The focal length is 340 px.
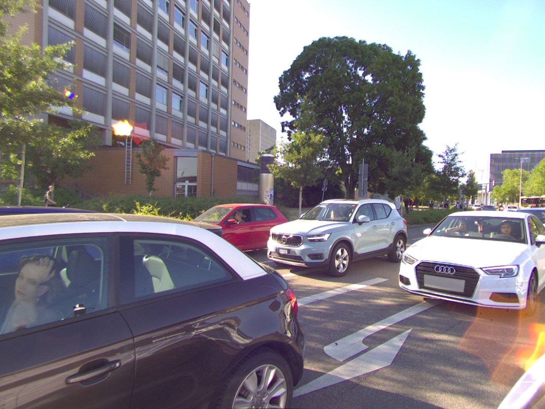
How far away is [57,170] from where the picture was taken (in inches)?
925

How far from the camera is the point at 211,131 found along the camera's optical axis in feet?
174

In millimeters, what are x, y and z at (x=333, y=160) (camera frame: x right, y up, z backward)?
(6455, 4484, -35444)

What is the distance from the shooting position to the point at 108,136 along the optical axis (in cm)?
3294

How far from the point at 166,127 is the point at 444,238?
4122 centimetres

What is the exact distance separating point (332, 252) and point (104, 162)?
27357 millimetres

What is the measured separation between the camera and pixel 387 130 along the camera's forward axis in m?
32.5

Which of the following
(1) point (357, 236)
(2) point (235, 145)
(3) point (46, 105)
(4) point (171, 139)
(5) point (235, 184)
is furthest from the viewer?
(2) point (235, 145)

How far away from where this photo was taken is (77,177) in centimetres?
2949

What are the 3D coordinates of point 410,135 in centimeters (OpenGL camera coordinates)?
(1353, 649, -3324)

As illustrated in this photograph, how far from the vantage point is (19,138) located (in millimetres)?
8270

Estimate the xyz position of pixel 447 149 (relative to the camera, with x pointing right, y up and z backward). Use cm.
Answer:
(1708, 518, -3316)

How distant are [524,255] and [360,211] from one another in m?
3.98

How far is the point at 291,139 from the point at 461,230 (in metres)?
9.82

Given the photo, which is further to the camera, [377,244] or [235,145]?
[235,145]

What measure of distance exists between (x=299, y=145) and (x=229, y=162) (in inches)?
657

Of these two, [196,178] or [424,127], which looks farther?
[424,127]

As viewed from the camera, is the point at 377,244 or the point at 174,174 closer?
the point at 377,244

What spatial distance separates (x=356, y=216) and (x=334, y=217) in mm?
957

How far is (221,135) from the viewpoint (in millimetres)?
56558

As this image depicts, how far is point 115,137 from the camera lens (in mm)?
36013

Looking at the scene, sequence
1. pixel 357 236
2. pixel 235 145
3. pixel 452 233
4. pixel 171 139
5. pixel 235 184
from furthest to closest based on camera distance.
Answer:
pixel 235 145
pixel 171 139
pixel 235 184
pixel 357 236
pixel 452 233

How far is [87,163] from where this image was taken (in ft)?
82.9
